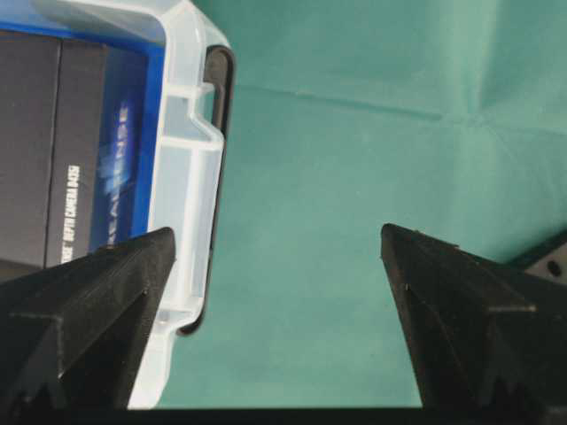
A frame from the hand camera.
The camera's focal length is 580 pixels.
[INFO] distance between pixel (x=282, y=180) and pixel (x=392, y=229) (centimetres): 25.3
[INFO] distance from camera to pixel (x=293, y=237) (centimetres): 40.8
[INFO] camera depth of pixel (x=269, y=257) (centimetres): 41.1
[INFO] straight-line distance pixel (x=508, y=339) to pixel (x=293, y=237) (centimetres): 32.1
